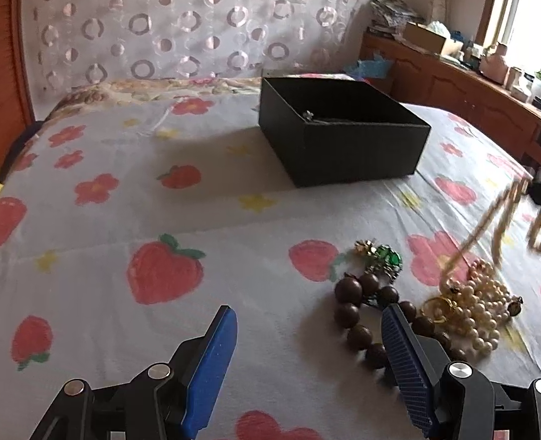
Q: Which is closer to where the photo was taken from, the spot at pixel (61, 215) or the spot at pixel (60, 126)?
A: the spot at pixel (61, 215)
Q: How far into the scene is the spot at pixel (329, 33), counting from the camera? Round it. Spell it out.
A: one hundred eighty-six centimetres
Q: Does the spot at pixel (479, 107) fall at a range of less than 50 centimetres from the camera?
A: nope
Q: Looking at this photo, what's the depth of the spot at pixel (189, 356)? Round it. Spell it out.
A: eight centimetres
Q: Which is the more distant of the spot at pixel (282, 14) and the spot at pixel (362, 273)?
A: the spot at pixel (282, 14)
